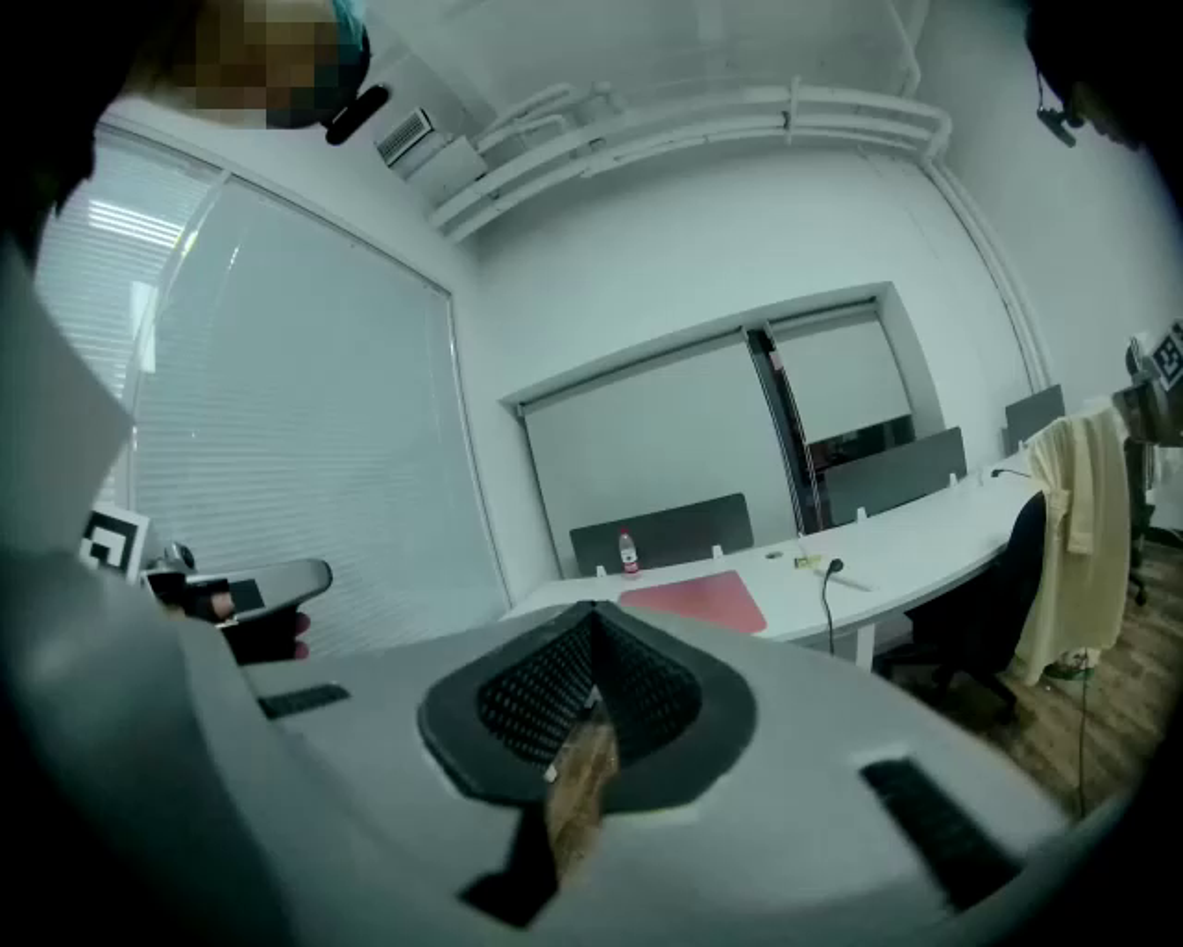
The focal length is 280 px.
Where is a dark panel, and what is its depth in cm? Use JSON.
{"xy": [666, 528], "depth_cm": 120.1}
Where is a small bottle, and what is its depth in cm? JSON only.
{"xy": [627, 546], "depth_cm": 117.0}
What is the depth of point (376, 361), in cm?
88.0
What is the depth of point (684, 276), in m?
1.192
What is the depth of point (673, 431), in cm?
137.1
